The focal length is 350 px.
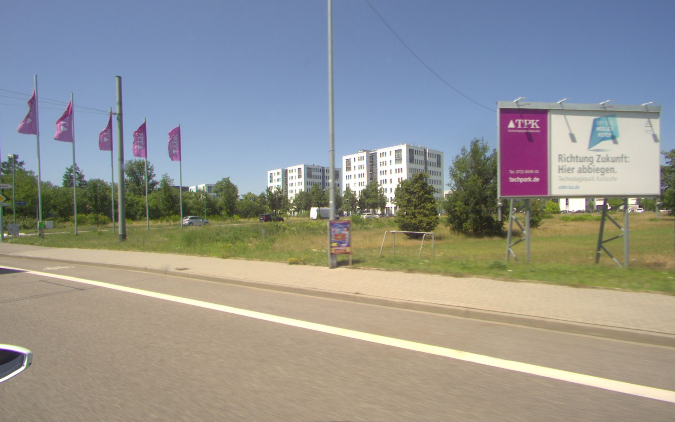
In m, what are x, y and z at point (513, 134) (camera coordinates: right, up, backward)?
(7.64, 3.45, -15.00)

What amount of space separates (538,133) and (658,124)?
19.9ft

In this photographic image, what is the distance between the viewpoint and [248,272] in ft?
29.6

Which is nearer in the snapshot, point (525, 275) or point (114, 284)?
point (525, 275)

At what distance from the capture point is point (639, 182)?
15.8 meters

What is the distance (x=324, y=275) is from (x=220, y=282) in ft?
8.10

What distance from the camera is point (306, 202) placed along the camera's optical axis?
7846 centimetres

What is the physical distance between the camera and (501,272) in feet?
25.8

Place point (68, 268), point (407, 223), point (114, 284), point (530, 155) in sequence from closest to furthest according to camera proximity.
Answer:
point (114, 284), point (68, 268), point (530, 155), point (407, 223)

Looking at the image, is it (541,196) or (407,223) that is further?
(407,223)

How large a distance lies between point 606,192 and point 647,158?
2.56 meters

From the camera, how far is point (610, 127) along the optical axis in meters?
15.6

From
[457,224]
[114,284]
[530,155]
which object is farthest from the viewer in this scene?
[457,224]

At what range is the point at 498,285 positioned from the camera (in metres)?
7.00

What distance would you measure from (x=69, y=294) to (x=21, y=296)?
2.82ft

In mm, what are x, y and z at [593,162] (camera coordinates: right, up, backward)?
(11508, 2378, -15522)

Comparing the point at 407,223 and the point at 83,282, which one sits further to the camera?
the point at 407,223

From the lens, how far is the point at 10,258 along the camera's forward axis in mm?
14427

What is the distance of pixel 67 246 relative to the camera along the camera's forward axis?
18800mm

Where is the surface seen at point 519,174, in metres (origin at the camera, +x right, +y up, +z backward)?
(7.89, 1.81, -15.04)

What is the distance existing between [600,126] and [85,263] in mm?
21708

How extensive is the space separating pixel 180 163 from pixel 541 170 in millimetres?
37956

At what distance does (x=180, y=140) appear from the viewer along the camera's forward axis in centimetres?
4096
